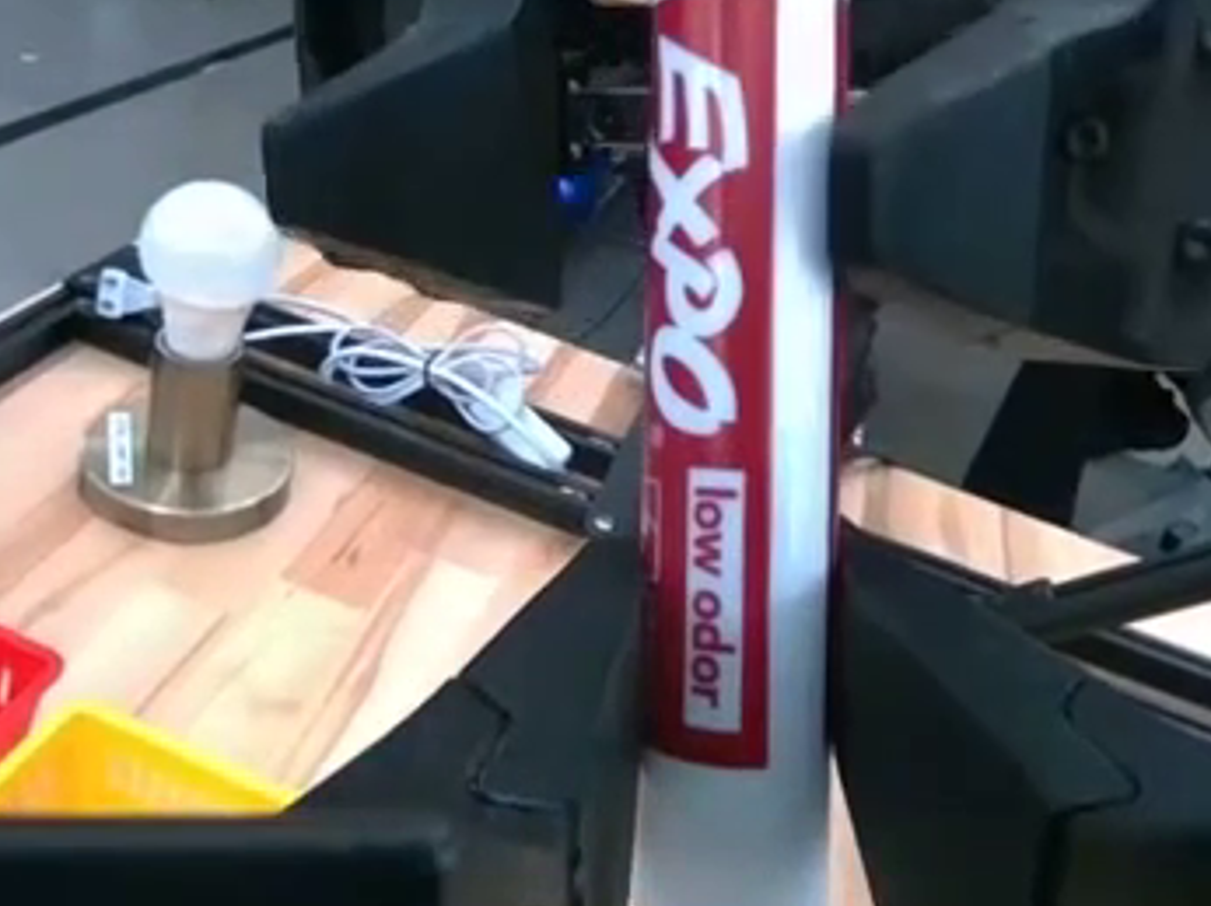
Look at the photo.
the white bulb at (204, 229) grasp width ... 5.5cm
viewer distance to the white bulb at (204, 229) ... 47.8cm
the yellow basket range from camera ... 36.9cm
